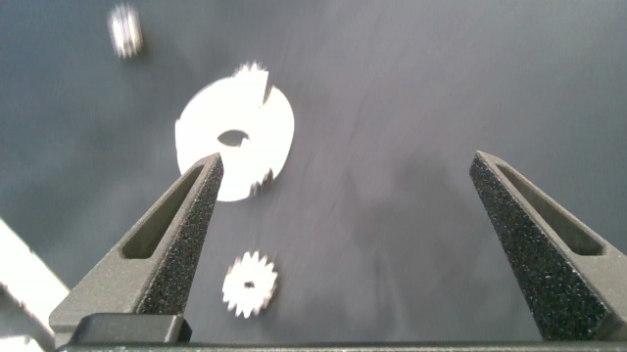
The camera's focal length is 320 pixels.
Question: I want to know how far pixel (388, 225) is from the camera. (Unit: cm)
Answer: 33.7 cm

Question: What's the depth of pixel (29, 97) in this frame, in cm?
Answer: 40.1 cm

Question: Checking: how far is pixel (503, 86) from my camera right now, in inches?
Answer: 15.0 in

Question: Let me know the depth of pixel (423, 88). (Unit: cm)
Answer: 38.5 cm

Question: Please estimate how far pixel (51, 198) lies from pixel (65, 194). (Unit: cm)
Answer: 1.6 cm

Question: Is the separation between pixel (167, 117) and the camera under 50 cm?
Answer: yep

